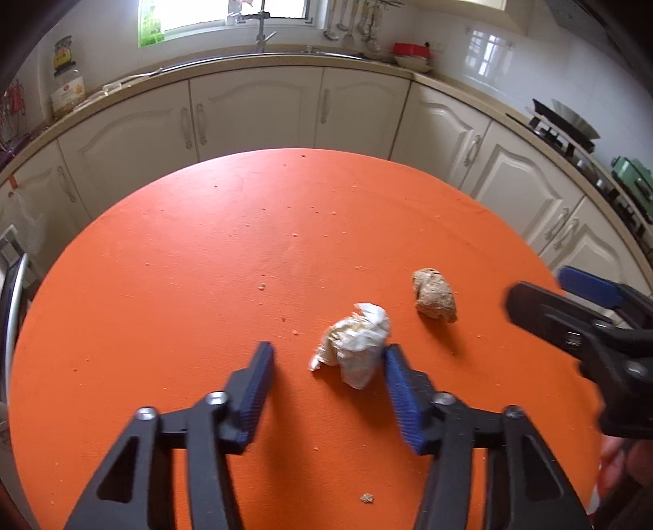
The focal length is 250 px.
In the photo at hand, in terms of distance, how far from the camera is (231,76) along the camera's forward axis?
0.546 m

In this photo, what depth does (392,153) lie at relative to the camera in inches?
45.40

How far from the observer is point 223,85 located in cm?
56.0

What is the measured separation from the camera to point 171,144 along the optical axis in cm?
62.1

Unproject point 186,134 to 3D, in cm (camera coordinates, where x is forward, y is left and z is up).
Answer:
(62.6, 45.1, 48.0)

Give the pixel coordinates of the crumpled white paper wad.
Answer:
(357, 343)

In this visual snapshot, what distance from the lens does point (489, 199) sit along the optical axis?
823mm

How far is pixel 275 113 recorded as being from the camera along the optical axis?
744 mm

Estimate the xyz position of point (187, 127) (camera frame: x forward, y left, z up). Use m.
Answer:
(0.610, 0.444, 0.496)

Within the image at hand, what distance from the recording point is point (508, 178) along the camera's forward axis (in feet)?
2.328

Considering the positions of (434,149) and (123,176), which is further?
(434,149)

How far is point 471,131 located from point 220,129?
2.982 ft

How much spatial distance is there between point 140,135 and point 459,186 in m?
1.190

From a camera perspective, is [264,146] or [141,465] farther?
[264,146]

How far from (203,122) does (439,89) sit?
2.937ft

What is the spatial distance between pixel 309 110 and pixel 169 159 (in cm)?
53.0

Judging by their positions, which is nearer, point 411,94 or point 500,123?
point 500,123

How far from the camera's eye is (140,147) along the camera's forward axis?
0.556m

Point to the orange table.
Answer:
[172,261]
